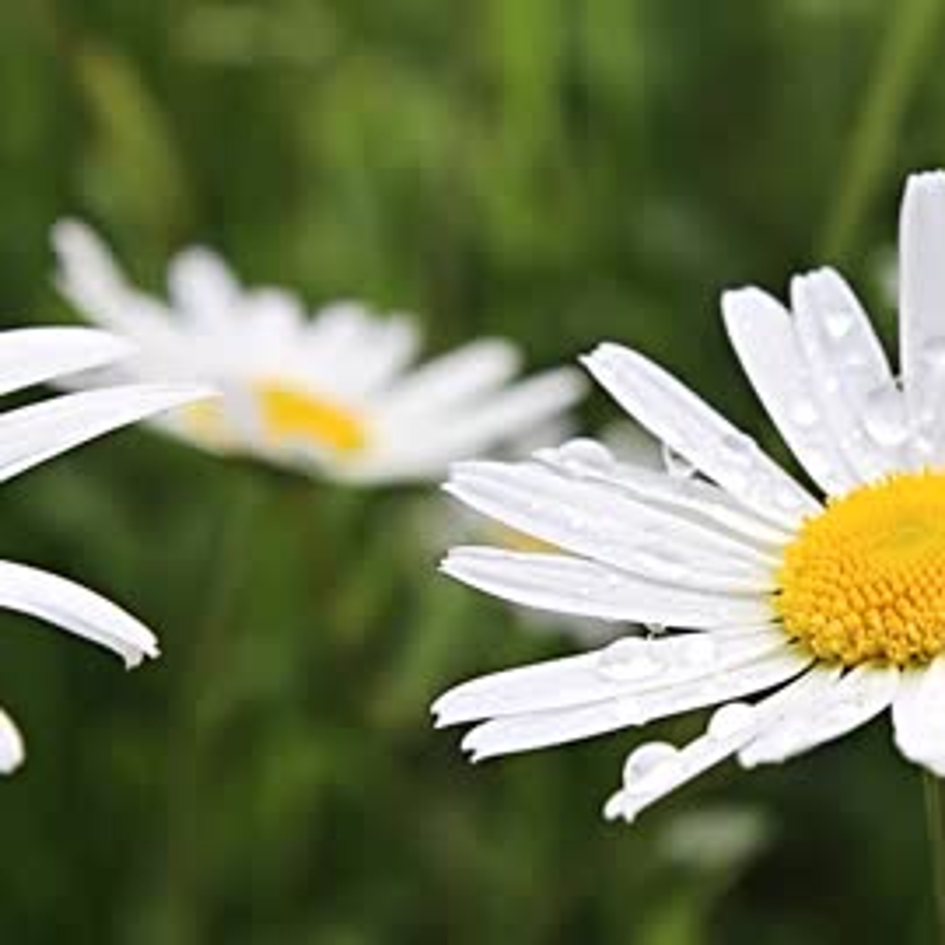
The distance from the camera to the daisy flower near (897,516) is 24.4 cm.
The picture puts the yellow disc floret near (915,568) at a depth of 23.6 cm.
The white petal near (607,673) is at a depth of 22.7 cm.
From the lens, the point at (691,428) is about 25.3 cm away.
